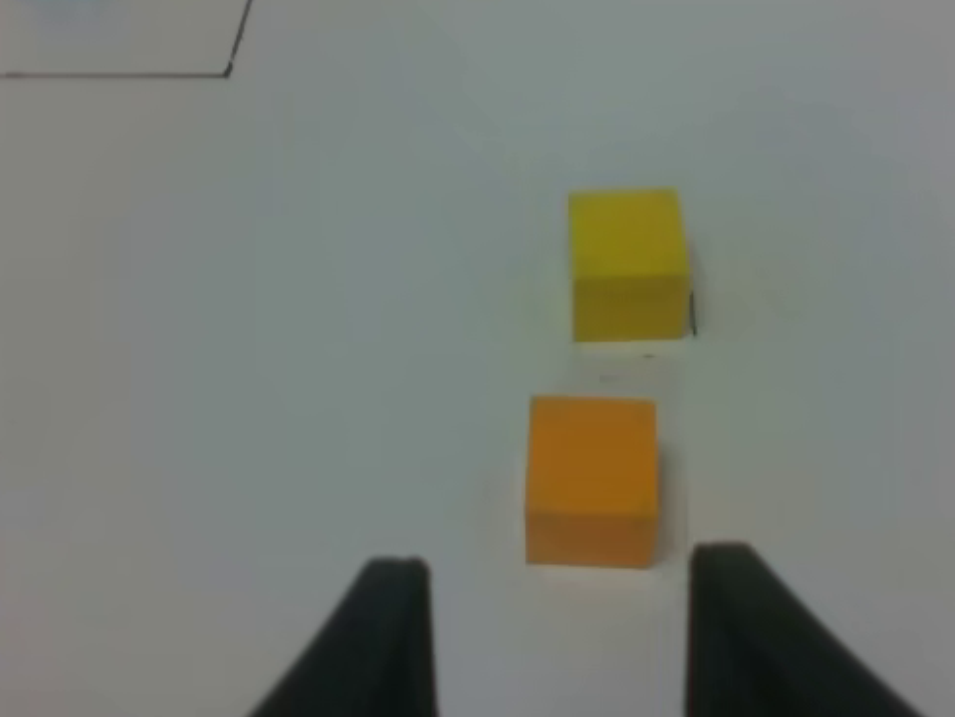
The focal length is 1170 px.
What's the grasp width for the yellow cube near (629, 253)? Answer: Probably around 4.1 cm.
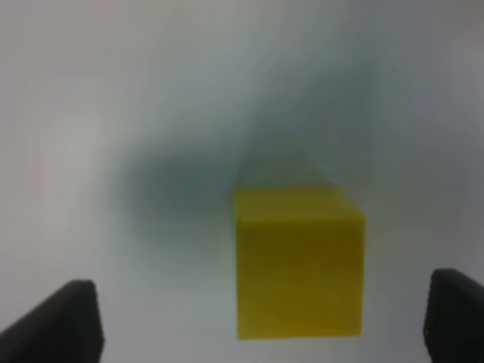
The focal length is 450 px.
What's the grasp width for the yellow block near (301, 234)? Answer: Probably around 3.9 cm.
